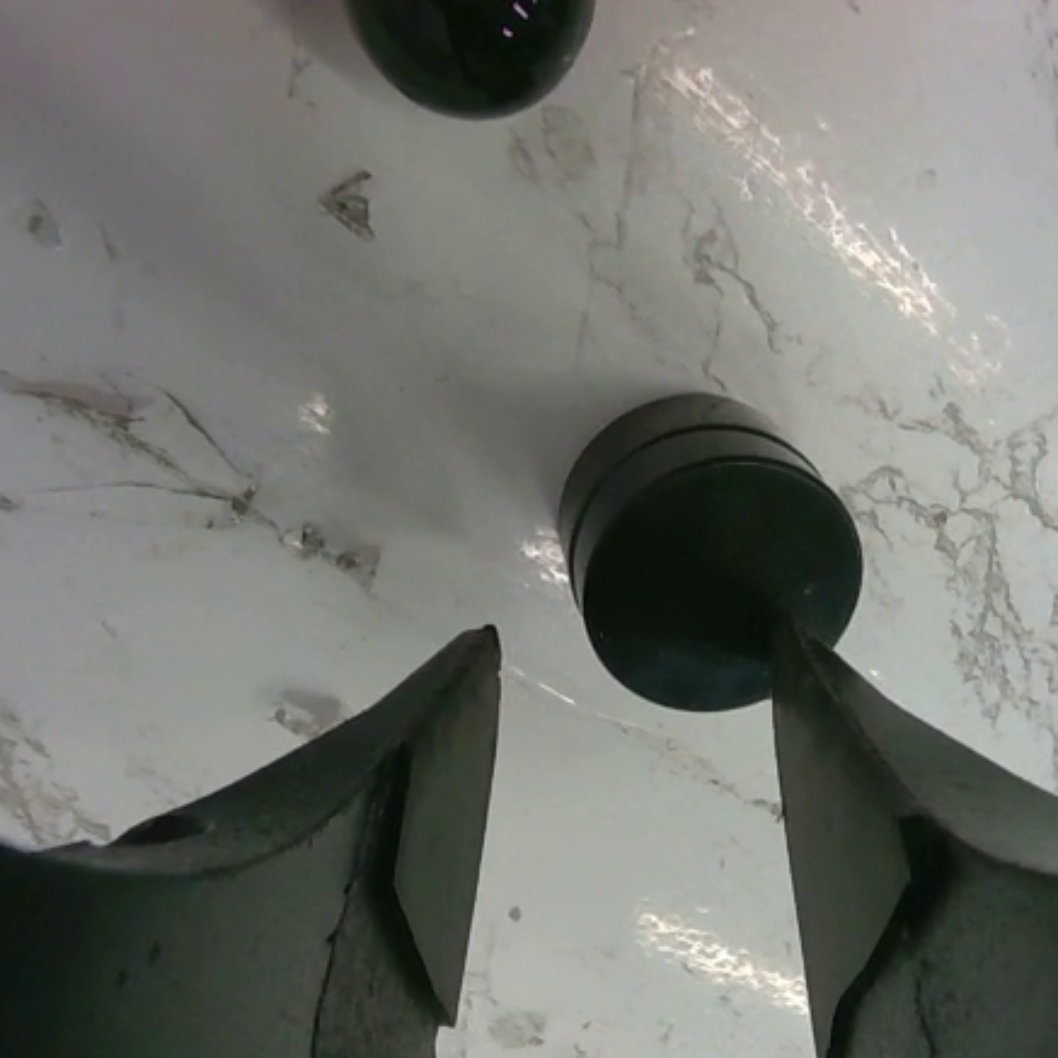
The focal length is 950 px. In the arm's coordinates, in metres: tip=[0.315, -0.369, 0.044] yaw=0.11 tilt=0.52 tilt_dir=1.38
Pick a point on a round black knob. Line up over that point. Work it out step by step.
Round black knob: pixel (473, 27)
Spot straight below the gripper: (635, 647)
Gap right in the image ≈ -0.019 m
Gap up in the image ≈ 0.087 m
Image right, in the arm's axes = (cos(yaw), sin(yaw)) = (cos(0.11), sin(0.11)) = (0.994, 0.110)
Image up, in the arm's axes = (-sin(yaw), cos(yaw)) = (-0.110, 0.994)
Move = gap right × image right + gap up × image up = -0.019 × (0.994, 0.110) + 0.087 × (-0.110, 0.994) = (-0.028, 0.084) m
Goal = tip + move = (0.315, -0.369) + (-0.028, 0.084) = (0.287, -0.285) m
Length of the move = √((-0.028)² + 0.084²) = 0.089 m
Lined up already (within 0.02 m)? 0.089 ≥ 0.02, so no
